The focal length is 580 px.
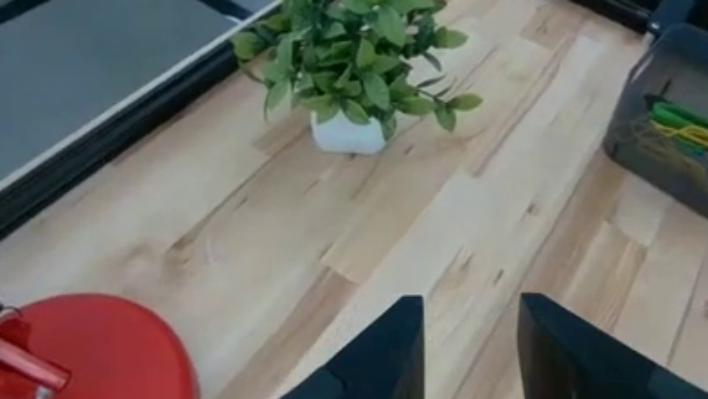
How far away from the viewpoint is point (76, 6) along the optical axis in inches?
78.01

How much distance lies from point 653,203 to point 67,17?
1.938 meters

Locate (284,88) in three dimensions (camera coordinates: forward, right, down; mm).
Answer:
(422, -47, -78)

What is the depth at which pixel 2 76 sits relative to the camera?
69.51 inches

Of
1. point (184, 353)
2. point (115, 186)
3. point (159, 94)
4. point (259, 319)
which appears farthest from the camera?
point (159, 94)

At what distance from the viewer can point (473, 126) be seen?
545 mm

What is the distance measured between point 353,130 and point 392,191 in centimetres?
6.0

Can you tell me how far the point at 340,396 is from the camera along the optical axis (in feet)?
0.220

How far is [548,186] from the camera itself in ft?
1.657

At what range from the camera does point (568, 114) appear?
0.564 m

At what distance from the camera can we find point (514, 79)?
59.0cm

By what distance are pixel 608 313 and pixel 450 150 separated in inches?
7.76

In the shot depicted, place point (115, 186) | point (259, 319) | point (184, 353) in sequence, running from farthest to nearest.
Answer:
1. point (115, 186)
2. point (259, 319)
3. point (184, 353)

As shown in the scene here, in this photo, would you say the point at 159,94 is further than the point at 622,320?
Yes

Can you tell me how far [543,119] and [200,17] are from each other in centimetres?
167.3

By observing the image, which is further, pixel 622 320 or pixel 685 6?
pixel 685 6

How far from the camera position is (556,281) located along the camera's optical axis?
44.4 cm

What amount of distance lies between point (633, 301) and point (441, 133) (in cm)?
22.3

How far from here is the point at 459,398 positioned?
38.4 centimetres

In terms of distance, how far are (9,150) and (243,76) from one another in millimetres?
1294

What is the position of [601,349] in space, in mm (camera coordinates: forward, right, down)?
(76, 34, 21)

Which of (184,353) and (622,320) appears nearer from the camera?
(184,353)

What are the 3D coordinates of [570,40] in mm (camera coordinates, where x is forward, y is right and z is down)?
(641, 246, -181)
